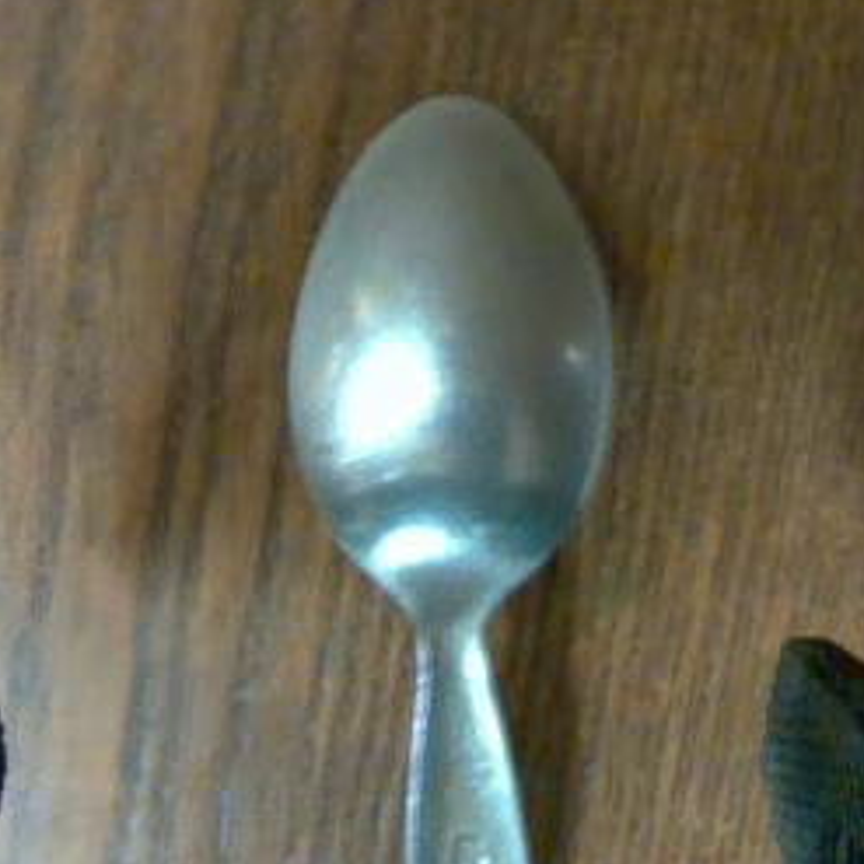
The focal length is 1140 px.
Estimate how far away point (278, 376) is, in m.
0.109
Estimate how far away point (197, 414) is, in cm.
10.9
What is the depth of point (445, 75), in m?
0.106
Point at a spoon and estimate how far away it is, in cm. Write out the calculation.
Position in the image: (452, 320)
Edges: (323, 514), (575, 514)
Apparent span = 575 − 323 = 252 px
Real span ≈ 2.3 cm
Depth = focal length × real span ÷ apparent span = 1140 × 2.3 ÷ 252 = 10.4 cm
